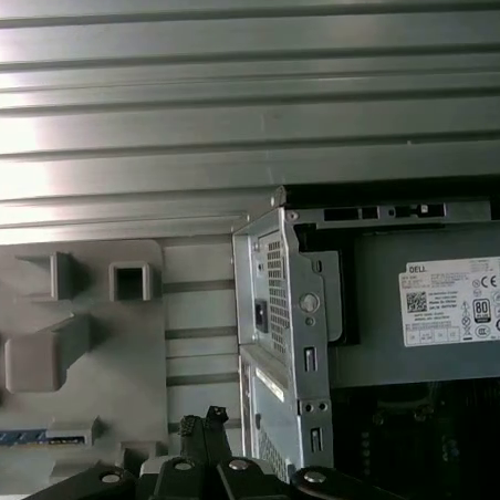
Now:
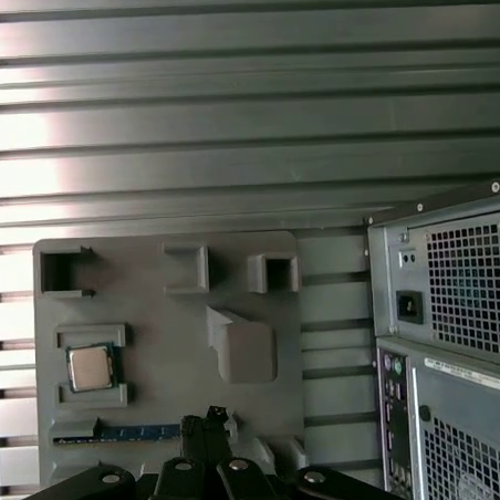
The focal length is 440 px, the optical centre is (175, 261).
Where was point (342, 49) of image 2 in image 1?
[212, 58]
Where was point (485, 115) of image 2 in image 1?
[354, 124]
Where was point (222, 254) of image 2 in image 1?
[87, 263]
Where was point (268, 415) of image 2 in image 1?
[131, 421]
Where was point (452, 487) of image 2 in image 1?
hidden
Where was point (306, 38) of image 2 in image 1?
[176, 48]
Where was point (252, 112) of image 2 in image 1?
[121, 121]
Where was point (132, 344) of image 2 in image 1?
out of view
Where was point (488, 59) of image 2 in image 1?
[357, 68]
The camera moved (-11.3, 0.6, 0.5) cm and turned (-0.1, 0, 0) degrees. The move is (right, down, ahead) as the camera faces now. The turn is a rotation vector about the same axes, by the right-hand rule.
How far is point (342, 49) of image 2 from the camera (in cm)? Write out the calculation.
In image 1: (212, 58)
Lens distortion: small
Without the rotation = (212, 58) rotated by (0.1, 0, 0) degrees = (212, 57)
Parallax in x = 212 - 342 = -130 px
Pixels from centre = 212 - 175 = 37 px
Depth = (focal length × move right - pixels from centre × move ahead) / parallax = (440 × (-11.3) - 37 × 0.5) / (-130) = (-4972 - 18.5) / (-130) = -4990.5 / (-130) = 38.4 cm
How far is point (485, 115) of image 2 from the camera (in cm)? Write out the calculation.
In image 1: (354, 124)
Lens distortion: small
Without the rotation = (354, 124) rotated by (0.1, 0, 0) degrees = (354, 123)
Parallax in x = 354 - 485 = -131 px
Pixels from centre = 354 - 175 = 179 px
Depth = (focal length × move right - pixels from centre × move ahead) / parallax = (440 × (-11.3) - 179 × 0.5) / (-131) = (-4972 - 89.5) / (-131) = -5061.5 / (-131) = 38.6 cm
